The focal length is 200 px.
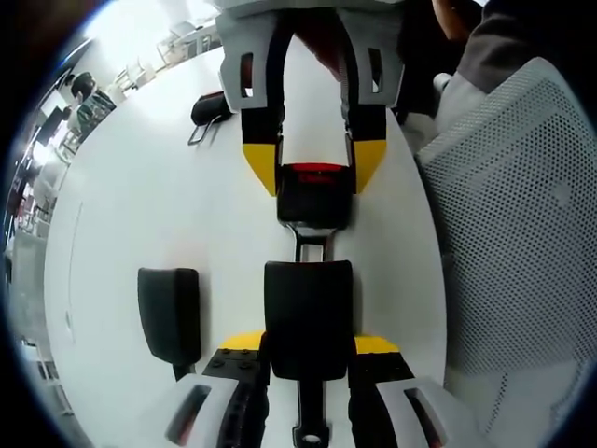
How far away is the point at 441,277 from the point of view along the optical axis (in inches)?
5.03

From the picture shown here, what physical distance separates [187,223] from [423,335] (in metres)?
0.217

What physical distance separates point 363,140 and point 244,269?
0.119 metres

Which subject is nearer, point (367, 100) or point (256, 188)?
point (367, 100)

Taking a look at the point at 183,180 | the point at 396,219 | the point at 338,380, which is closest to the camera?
the point at 338,380

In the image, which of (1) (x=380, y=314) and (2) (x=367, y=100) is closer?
(2) (x=367, y=100)

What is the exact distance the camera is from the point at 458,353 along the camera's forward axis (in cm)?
11.5

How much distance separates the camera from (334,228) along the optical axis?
0.435 ft

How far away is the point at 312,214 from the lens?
0.417 ft

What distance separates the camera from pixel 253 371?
64 millimetres

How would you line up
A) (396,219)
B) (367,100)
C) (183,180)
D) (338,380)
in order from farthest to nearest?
1. (183,180)
2. (396,219)
3. (338,380)
4. (367,100)

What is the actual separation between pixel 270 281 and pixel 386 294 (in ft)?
0.266

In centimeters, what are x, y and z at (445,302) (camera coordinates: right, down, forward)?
(11.0, 5.2, 12.3)

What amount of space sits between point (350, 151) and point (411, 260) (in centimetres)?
9.0

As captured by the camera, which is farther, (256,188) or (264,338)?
(256,188)

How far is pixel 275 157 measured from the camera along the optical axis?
4.60 inches

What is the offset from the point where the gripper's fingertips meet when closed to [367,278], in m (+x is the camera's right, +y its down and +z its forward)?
(0.038, -0.030, 0.017)

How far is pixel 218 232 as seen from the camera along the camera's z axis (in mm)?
148

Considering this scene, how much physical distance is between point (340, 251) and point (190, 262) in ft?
0.399

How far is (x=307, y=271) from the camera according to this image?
10.7cm

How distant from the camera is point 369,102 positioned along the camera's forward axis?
0.087 meters

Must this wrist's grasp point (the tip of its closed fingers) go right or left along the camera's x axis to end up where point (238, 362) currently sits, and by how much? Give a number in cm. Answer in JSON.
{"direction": "left", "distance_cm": 3.3}

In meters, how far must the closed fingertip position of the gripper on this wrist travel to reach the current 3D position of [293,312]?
0.025

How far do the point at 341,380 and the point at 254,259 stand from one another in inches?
4.36

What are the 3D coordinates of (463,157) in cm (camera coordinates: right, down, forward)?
(12.7, -6.6, 11.4)

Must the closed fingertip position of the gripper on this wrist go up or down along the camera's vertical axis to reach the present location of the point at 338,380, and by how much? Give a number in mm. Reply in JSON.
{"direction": "down", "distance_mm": 44}

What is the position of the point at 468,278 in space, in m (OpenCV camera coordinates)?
(0.134, 0.034, 0.121)
